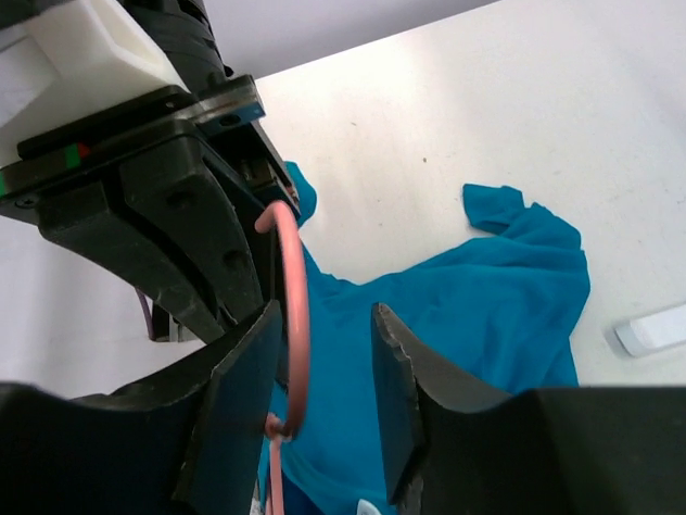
| sensor-to-spot at pixel (638, 355) distance | 14.9in |
| sensor-to-spot at pixel (236, 338) distance | 4.1in |
| sensor-to-spot at pixel (636, 449) distance | 1.3in |
| sensor-to-spot at pixel (618, 463) distance | 1.3in |
